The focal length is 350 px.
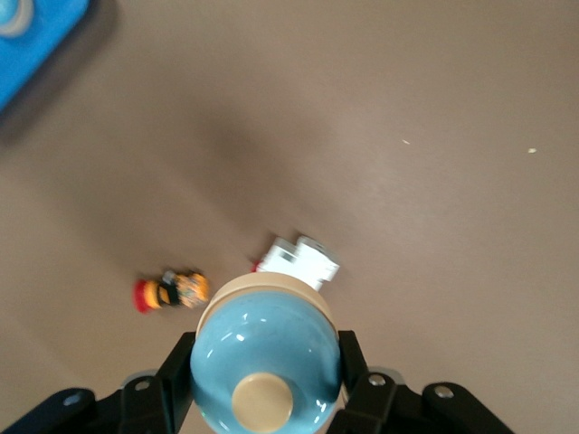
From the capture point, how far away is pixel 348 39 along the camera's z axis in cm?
35.0

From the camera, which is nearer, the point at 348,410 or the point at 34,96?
the point at 348,410

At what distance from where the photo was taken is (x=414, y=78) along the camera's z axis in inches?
13.85

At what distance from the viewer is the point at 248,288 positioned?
144mm

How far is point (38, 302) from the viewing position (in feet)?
1.433

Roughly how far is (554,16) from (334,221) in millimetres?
287

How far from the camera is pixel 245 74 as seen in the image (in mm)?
364

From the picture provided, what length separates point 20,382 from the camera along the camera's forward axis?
0.463 metres

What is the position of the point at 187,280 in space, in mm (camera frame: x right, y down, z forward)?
(-116, 70, 391)

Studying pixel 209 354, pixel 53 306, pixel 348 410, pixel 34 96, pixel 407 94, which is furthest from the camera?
pixel 53 306

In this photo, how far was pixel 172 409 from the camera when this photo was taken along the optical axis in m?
0.117

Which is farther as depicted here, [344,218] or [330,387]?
[344,218]

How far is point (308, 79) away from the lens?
0.360 meters

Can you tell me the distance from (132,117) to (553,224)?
46.8 centimetres

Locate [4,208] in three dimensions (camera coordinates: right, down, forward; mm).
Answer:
(-343, -12, 415)

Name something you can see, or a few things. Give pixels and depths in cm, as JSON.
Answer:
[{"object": "white breaker", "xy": [304, 261], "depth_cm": 36.2}, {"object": "red-and-yellow push button", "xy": [173, 290], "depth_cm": 38.7}]

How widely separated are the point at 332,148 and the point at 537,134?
209mm

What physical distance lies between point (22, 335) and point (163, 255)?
0.229 m
